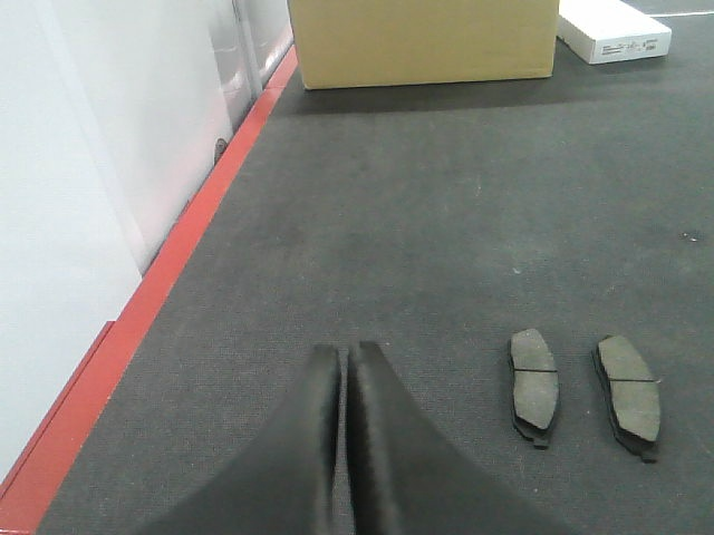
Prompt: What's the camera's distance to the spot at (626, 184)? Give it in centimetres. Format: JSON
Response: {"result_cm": 65.6}

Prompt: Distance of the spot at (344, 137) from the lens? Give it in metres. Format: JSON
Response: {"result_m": 0.858}

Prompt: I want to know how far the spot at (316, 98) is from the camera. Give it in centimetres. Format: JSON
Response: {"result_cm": 100.6}

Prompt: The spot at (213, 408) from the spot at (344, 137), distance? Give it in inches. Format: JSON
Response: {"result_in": 20.3}

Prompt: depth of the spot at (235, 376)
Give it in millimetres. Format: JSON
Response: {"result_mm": 480}

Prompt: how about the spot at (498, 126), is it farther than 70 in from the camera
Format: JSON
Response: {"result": false}

